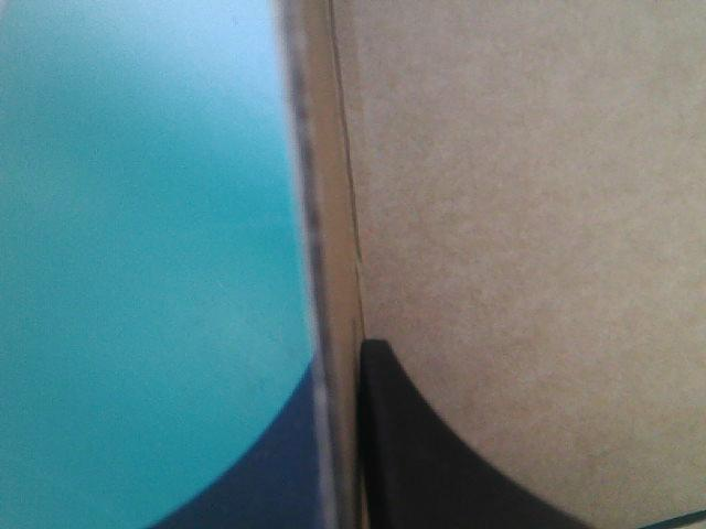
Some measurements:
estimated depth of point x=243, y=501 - 0.063 m.
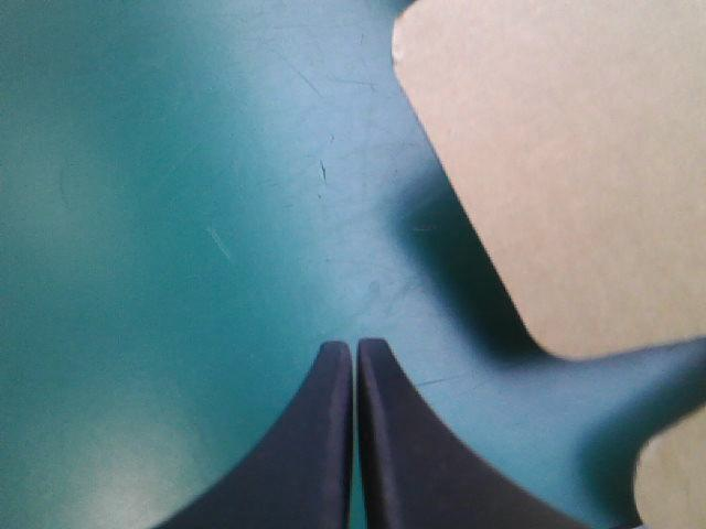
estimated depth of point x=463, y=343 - 0.216 m.
